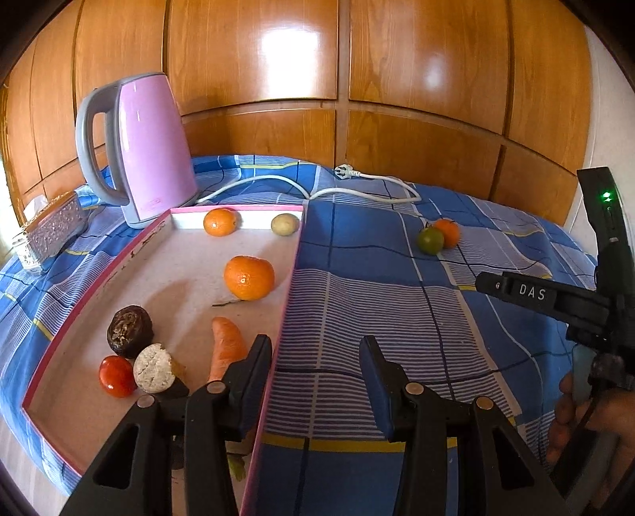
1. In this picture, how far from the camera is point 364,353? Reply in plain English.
It's roughly 4.2 in from the lens.
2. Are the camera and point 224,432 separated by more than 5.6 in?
No
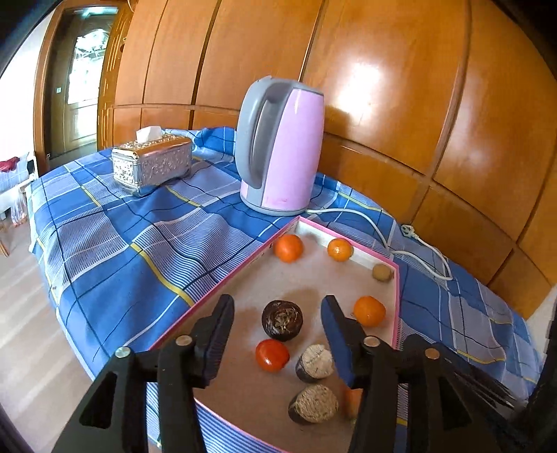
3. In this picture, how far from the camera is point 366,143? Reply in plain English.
It's roughly 18.1 in from the lens.
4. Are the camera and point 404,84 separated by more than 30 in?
No
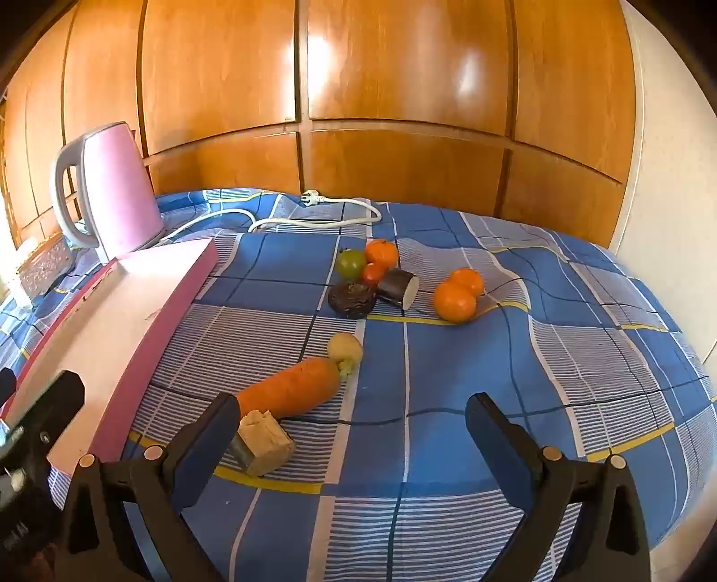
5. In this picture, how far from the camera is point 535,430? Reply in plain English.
It's roughly 5.7 in from the lens.
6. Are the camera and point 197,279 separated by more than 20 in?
No
